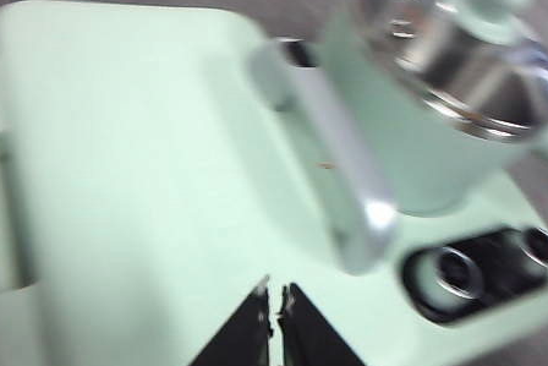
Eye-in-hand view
<question>which way to nudge the arm for the steamer at pixel (415, 145), left or right</question>
<answer>right</answer>
<question>hmm, the flat griddle cover at pixel (146, 181)... left of my hand or right?</question>
<answer>left</answer>
<question>Determine the axial distance between the fingertips and the steamer at pixel (415, 145). (Unit: mm)</question>
<answer>about 200mm</answer>
